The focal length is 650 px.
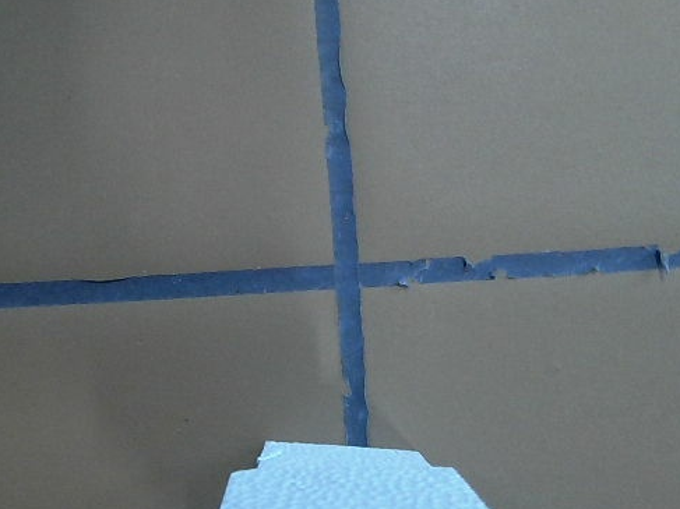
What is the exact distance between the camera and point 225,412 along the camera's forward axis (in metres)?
0.249

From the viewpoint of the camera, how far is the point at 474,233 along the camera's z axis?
0.861 feet

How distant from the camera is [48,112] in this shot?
0.257 meters

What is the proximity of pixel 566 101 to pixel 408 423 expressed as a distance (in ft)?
0.473

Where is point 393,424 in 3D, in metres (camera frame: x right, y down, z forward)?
(0.021, 0.067, 0.252)

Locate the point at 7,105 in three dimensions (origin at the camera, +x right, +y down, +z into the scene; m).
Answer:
(-0.133, -0.060, 0.256)

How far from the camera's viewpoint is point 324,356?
254 millimetres

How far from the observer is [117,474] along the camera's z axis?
24.4 centimetres

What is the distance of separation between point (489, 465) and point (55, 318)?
179mm

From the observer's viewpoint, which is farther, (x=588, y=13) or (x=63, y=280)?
(x=588, y=13)

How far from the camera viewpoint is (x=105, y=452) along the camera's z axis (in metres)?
0.245

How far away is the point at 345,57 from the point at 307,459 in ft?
0.516

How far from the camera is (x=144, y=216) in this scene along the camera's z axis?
25.5 cm

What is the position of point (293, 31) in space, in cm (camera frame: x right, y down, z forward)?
(-1.9, -9.0, 26.6)

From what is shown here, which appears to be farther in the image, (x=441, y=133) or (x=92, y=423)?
(x=441, y=133)

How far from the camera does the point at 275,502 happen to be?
0.574 feet

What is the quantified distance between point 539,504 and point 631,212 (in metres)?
0.121

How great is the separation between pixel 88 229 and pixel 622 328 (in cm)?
21.5

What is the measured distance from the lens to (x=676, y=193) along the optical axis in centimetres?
26.9

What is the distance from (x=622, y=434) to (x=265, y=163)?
0.176 m
